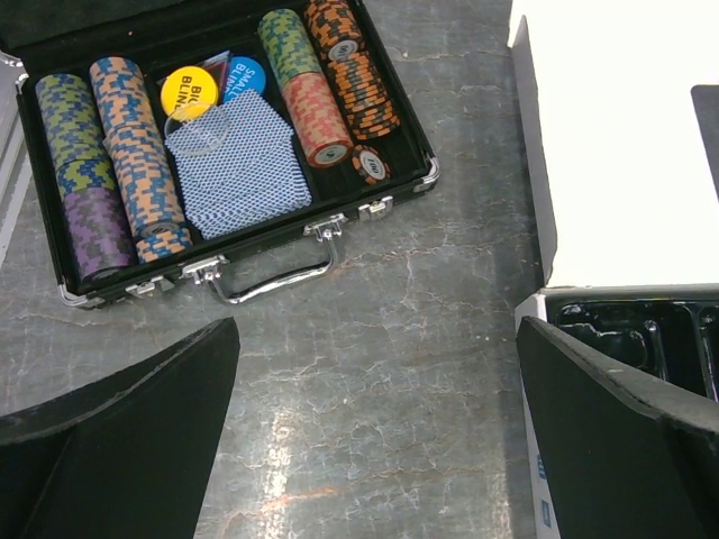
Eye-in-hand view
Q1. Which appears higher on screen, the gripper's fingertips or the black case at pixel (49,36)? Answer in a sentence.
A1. The black case at pixel (49,36) is higher in the picture.

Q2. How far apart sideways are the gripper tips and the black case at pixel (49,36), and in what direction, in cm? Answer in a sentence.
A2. In the left-right direction, the black case at pixel (49,36) is displaced from the claw by 27.1 cm to the left.

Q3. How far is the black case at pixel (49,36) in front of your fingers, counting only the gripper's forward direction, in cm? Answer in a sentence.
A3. Projected onto the approach axis, the distance from the fingertips to the black case at pixel (49,36) comes to 32.1 cm.

